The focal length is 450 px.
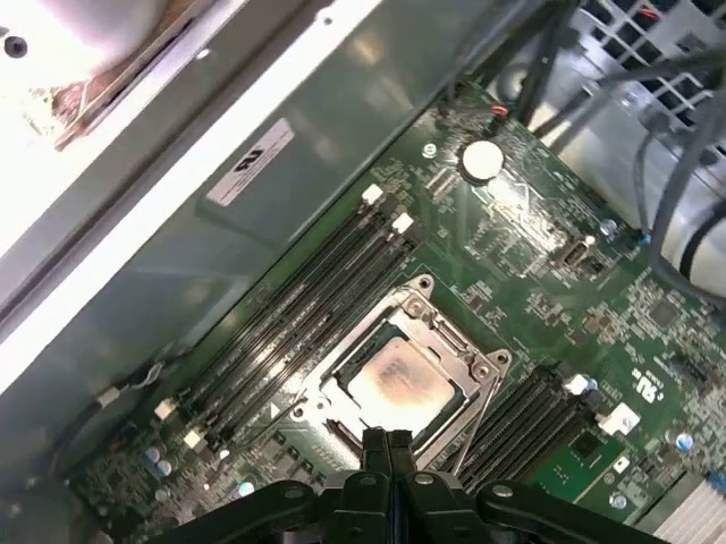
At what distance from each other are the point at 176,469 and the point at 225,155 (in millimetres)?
205

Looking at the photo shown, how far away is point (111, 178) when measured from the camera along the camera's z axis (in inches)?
3.42

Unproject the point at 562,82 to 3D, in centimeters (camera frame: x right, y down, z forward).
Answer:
(11.4, -11.0, 25.2)

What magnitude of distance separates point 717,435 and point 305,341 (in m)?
0.22

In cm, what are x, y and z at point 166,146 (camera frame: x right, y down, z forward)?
(-3.8, -2.6, 8.8)

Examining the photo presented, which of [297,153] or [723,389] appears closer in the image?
[297,153]

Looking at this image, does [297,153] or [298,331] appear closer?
[297,153]

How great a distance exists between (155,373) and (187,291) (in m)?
0.07

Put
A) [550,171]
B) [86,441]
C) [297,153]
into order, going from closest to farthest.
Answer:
[297,153], [86,441], [550,171]

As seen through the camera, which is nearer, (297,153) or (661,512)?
(297,153)

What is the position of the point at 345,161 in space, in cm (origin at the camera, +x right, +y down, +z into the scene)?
(-0.7, -5.2, 20.2)

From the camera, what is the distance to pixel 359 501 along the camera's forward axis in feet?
0.33

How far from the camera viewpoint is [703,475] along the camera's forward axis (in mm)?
227

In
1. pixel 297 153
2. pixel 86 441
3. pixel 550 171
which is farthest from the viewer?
pixel 550 171

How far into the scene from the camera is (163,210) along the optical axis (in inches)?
3.47

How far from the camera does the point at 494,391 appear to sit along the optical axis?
22.9cm

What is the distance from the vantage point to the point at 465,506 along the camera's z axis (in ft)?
0.33

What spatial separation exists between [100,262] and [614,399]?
24.0cm

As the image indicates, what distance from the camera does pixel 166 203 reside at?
0.289ft

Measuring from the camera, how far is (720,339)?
22.9 centimetres

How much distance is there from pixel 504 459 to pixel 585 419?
45 millimetres

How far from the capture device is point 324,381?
0.23 m

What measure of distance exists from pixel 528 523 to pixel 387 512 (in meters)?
0.03
